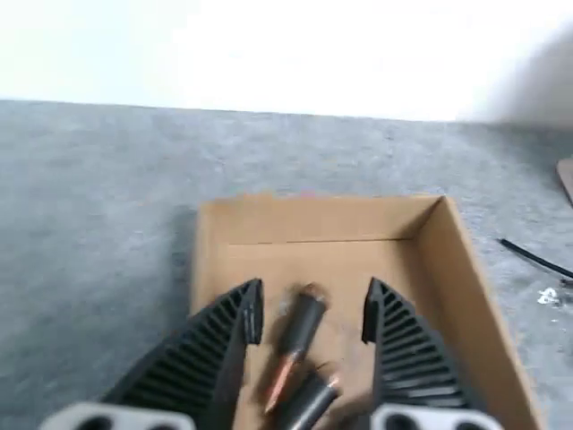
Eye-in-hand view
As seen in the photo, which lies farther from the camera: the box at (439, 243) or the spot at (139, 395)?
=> The box at (439, 243).
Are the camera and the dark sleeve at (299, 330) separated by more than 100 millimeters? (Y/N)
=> Y.
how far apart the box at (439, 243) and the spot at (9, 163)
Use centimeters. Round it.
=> 31 centimeters.
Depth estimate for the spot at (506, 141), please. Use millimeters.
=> 374 millimeters.
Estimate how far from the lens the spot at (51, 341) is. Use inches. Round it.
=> 9 inches.
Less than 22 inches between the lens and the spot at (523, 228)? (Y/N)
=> Y.
